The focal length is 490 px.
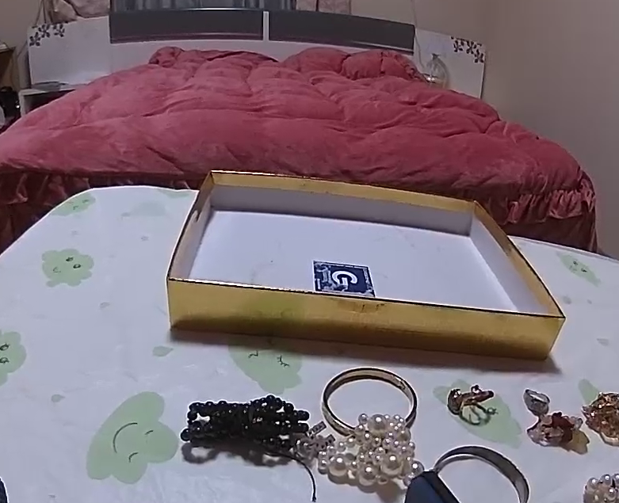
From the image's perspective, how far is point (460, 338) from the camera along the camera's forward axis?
1.057 ft

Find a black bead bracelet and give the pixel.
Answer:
(247, 432)

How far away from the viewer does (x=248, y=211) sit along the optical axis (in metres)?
0.491

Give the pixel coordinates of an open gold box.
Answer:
(358, 319)

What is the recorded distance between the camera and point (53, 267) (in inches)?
14.43

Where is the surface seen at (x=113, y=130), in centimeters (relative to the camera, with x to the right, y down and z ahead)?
(-43.9, -29.8, 105.4)

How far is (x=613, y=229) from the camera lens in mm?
1758

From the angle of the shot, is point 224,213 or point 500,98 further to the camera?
point 500,98

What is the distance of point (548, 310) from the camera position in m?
0.342

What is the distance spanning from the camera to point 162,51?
2399mm

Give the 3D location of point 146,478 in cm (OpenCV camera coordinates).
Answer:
(-7.5, 10.6, 20.2)

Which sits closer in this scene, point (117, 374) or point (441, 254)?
point (117, 374)

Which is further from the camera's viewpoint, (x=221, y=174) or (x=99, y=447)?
(x=221, y=174)

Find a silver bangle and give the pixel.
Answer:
[485,485]

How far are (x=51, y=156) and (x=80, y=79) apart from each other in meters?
1.882

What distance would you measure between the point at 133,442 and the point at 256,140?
89.4cm

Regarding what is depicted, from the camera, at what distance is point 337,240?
45.3cm

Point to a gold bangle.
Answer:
(370, 402)

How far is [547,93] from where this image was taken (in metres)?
2.193

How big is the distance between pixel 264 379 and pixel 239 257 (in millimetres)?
146

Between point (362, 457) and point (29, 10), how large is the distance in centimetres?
310.6

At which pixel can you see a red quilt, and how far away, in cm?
(271,129), 108.1 cm
